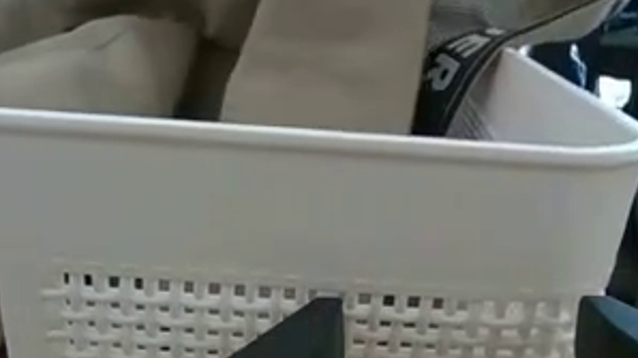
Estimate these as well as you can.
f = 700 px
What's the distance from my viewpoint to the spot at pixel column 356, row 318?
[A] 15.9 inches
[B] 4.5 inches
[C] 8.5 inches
[B] 4.5 inches
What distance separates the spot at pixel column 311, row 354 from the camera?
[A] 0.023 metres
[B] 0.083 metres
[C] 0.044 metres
[B] 0.083 metres
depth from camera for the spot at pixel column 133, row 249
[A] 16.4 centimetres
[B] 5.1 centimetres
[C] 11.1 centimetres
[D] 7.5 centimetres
[C] 11.1 centimetres
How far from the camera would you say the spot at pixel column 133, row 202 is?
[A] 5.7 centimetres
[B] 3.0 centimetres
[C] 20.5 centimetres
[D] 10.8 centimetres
[D] 10.8 centimetres
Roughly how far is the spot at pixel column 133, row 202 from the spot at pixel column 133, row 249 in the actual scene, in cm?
0.8 centimetres
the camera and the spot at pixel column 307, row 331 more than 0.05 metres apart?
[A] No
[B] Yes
[B] Yes
